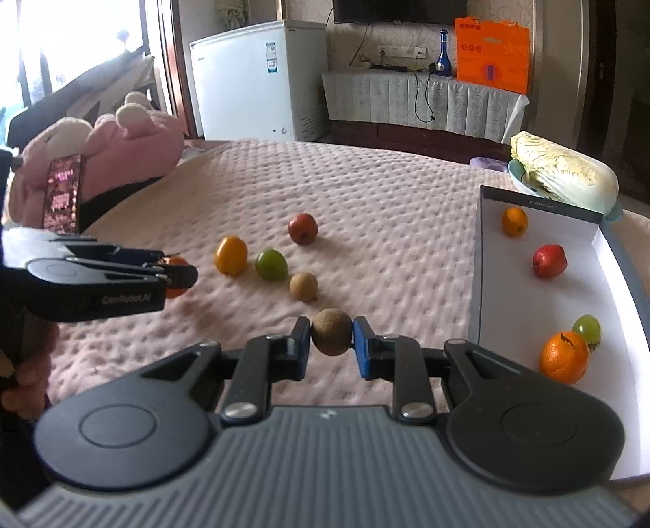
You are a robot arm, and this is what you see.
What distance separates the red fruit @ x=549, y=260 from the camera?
22.4 cm.
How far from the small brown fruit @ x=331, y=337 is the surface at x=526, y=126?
208.6 cm.
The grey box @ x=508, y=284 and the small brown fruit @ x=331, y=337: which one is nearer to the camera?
The small brown fruit.
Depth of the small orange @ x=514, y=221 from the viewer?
28.4 cm.
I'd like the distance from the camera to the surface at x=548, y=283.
23.5 cm.
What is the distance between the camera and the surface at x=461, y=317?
22.2 cm.
